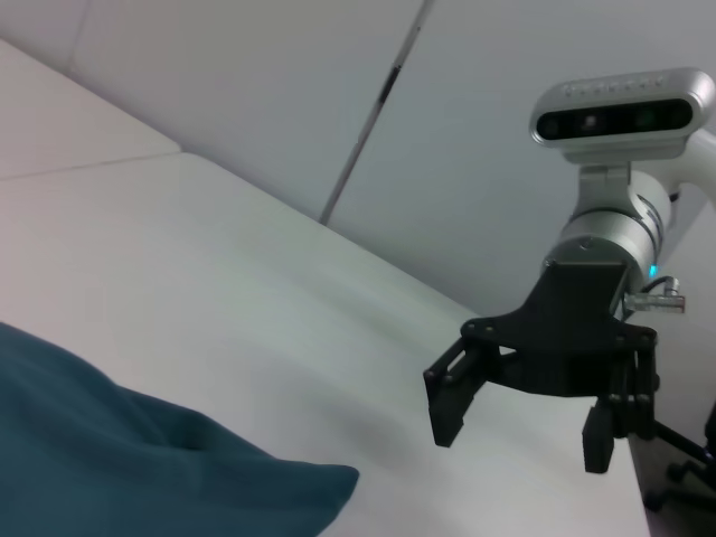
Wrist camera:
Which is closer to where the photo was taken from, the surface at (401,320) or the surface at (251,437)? The surface at (251,437), it seems.
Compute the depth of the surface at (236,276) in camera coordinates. 23.8 inches, roughly.
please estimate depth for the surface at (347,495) I'd estimate 15.9 inches.
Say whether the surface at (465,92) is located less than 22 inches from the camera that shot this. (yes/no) No.
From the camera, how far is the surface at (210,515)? It's 13.6 inches away.
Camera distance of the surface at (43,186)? That's 23.2 inches.
